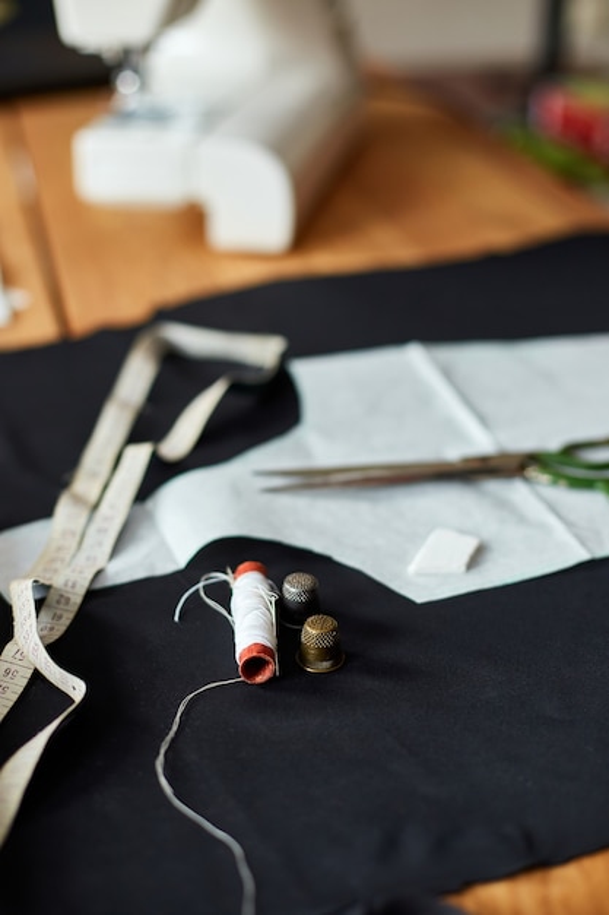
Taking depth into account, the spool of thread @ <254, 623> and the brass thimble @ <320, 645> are 30 mm apart.
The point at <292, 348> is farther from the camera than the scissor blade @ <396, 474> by 157 mm.
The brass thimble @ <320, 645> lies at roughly 707 mm from the camera.
